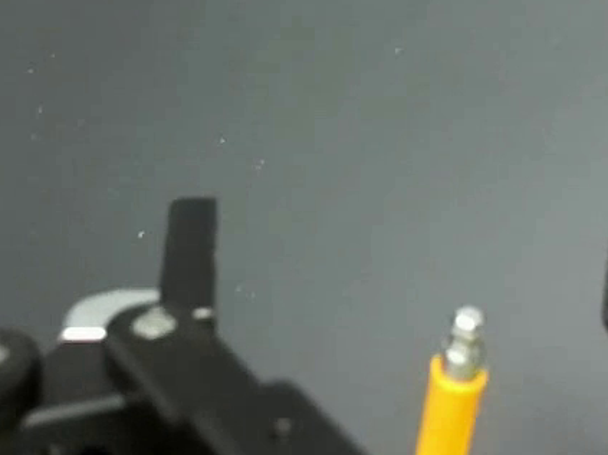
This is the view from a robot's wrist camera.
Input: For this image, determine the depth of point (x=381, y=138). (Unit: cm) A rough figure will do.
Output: It's about 31 cm away.
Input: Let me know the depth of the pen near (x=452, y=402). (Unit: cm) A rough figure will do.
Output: Depth: 16 cm.
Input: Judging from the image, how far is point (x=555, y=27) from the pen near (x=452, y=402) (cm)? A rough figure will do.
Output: They're about 17 cm apart.
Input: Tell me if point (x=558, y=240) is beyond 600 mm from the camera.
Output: no
